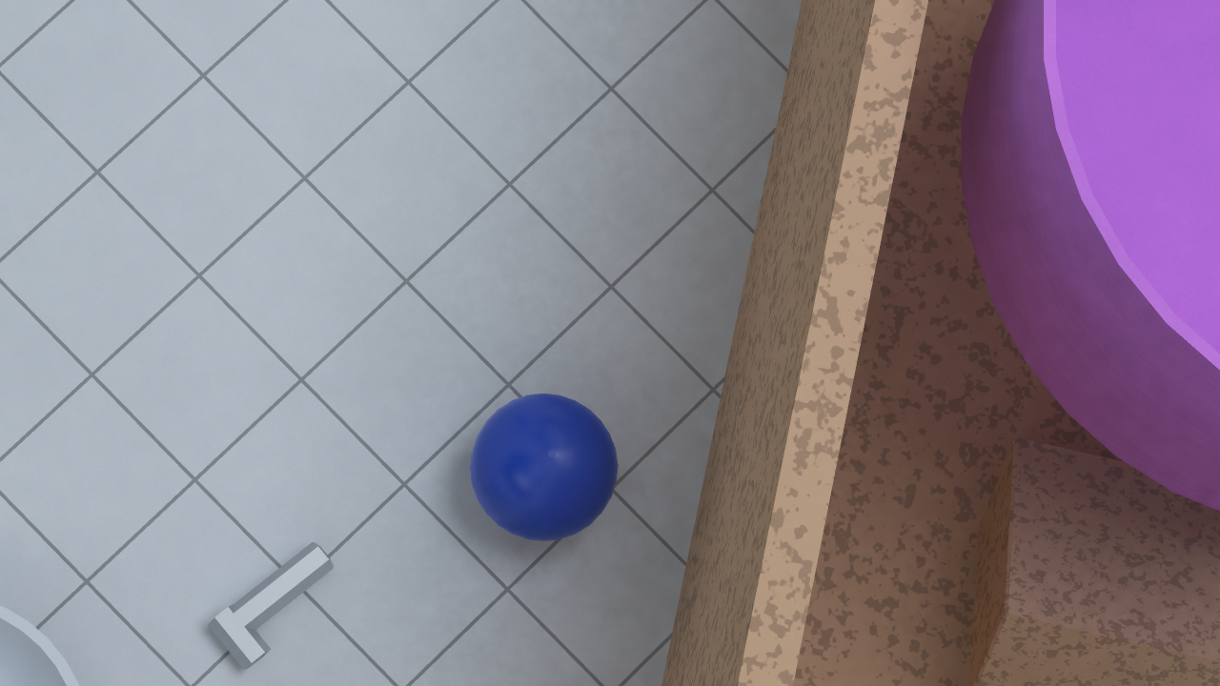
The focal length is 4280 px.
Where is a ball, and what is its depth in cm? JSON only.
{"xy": [543, 467], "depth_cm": 113.5}
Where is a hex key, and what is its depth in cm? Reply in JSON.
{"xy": [267, 604], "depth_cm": 115.0}
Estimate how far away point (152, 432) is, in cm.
116.4
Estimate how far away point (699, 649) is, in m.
1.09
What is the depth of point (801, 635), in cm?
100.0
